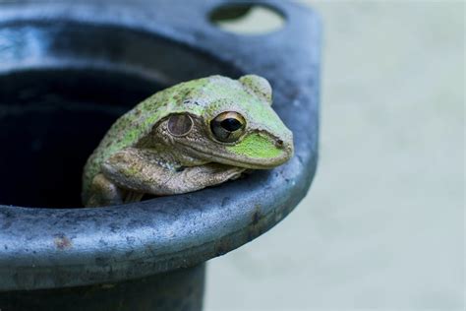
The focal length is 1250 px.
Give me the width of the frog located at (188,141), please.
Answer: Around 1.1 inches, I'd say.
What distance separates the frog located at (188,141) from the camera?
Answer: That's 13.3 inches.
